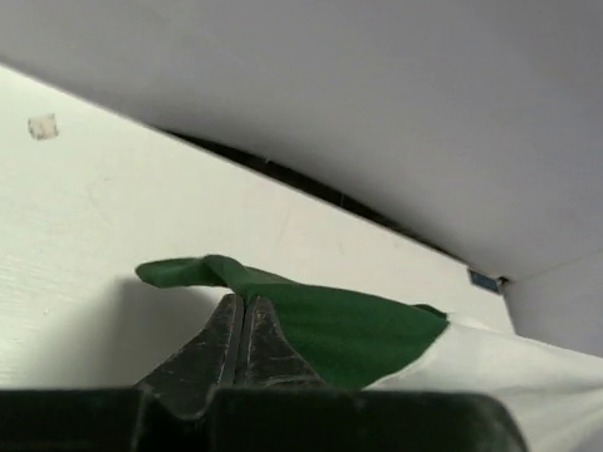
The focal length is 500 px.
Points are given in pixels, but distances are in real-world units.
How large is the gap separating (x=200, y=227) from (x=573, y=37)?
41.8 centimetres

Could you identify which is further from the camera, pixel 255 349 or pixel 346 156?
pixel 346 156

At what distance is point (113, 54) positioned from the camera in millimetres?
465

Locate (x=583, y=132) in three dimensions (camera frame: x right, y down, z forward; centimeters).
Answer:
(35.2, -11.6, 64.6)

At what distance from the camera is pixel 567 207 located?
2.595 feet

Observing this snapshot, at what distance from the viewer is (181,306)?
44.2cm

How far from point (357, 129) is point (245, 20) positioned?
8.35 inches

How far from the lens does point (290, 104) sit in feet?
1.872

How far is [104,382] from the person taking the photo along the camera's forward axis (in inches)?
14.24

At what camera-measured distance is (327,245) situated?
638 millimetres

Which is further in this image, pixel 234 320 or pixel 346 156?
pixel 346 156

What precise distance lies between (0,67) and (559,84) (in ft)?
1.878

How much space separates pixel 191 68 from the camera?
19.66 inches

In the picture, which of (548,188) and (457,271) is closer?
(548,188)

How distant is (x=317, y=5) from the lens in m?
0.458

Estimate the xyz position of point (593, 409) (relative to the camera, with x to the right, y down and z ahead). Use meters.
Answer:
(0.286, 0.181, 0.492)

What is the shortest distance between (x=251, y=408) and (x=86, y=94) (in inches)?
20.43

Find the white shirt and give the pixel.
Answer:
(539, 381)
